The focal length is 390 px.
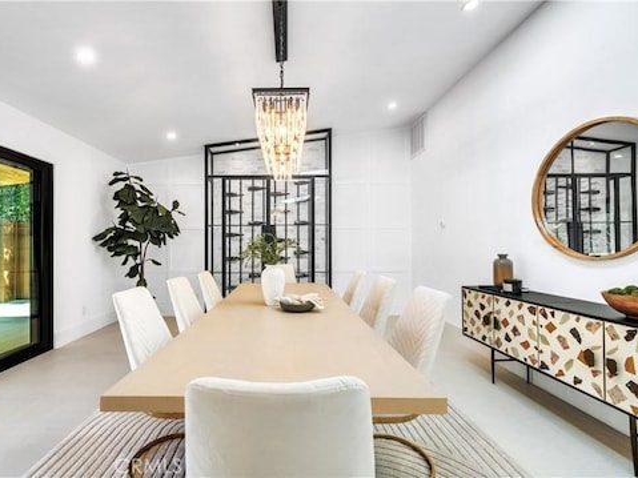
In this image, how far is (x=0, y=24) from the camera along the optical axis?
2284 millimetres

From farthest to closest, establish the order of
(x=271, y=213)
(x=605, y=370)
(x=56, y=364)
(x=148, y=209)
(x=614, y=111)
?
1. (x=271, y=213)
2. (x=148, y=209)
3. (x=56, y=364)
4. (x=614, y=111)
5. (x=605, y=370)

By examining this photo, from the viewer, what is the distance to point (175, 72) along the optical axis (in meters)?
3.42

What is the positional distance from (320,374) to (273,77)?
134 inches

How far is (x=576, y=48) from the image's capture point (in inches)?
121

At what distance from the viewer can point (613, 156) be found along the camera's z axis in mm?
2803

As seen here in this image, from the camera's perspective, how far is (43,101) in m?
3.45

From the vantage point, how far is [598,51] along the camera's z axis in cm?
287

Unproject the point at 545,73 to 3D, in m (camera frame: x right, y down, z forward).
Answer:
(1.85, -1.37, 3.41)

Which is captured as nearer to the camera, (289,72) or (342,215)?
(289,72)

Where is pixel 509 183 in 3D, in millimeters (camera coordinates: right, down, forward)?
(1810, -537, 3933)

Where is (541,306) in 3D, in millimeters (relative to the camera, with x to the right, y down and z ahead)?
(1476, 456, 2763)

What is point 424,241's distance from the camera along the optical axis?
610 centimetres

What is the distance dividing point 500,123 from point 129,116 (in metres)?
3.91

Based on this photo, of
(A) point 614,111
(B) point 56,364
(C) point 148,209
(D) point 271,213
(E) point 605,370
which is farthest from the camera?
(D) point 271,213

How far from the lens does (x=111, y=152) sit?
5403 mm

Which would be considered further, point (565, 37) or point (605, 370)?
point (565, 37)

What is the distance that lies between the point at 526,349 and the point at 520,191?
5.03 feet

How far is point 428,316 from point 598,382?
1.18 metres

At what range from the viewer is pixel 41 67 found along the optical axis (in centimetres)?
284

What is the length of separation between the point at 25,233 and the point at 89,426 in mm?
2564

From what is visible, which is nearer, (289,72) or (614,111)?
(614,111)

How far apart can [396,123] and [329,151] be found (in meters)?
1.14
